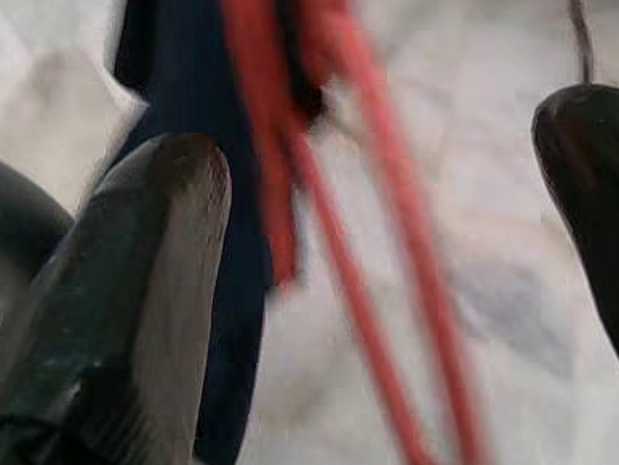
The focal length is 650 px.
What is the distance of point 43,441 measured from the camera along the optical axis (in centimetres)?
6.7

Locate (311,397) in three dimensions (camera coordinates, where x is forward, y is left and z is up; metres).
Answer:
(0.878, -0.003, -0.221)

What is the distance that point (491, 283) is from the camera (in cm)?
97.5

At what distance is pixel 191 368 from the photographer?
0.076m

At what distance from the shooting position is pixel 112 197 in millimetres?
72

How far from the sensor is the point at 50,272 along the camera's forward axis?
6.6 centimetres

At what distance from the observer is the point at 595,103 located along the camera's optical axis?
0.284 feet

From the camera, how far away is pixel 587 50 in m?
1.161

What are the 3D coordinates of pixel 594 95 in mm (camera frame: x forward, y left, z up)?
(89, -40, 19)

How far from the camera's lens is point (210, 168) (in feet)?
0.293

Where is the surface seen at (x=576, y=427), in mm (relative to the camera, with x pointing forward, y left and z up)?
(877, -366, -267)

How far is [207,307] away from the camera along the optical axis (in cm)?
8.3

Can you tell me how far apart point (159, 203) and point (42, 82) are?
45.34 inches

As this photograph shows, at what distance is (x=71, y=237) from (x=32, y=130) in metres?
1.086

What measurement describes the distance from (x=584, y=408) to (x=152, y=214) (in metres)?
0.947

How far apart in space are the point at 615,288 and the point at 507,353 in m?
0.897

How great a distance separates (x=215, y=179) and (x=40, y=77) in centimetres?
114.3
